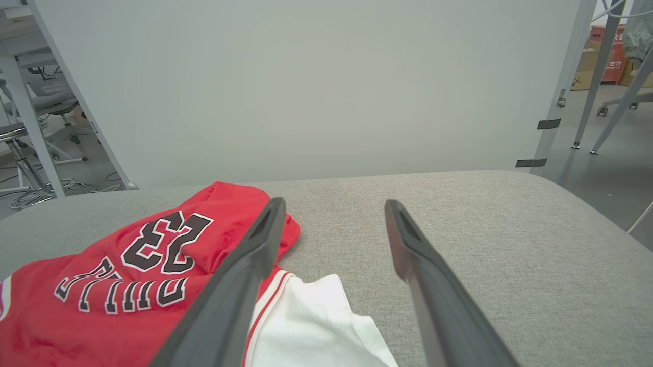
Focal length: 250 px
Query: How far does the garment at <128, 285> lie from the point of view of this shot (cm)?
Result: Around 23.1 centimetres
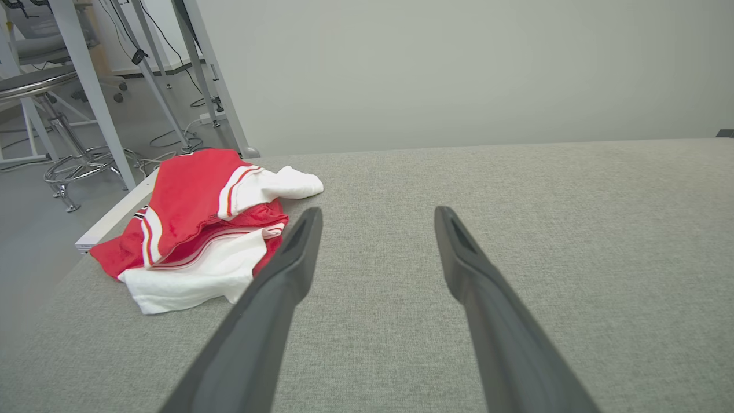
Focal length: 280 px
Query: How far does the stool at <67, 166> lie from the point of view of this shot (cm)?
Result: Around 112.0 centimetres
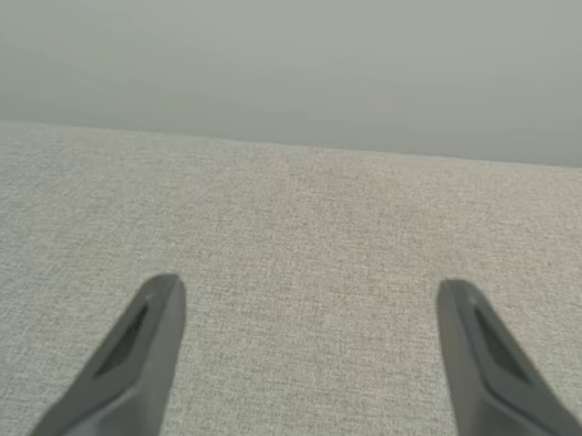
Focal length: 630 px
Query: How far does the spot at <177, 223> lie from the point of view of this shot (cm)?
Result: Around 36.6 centimetres
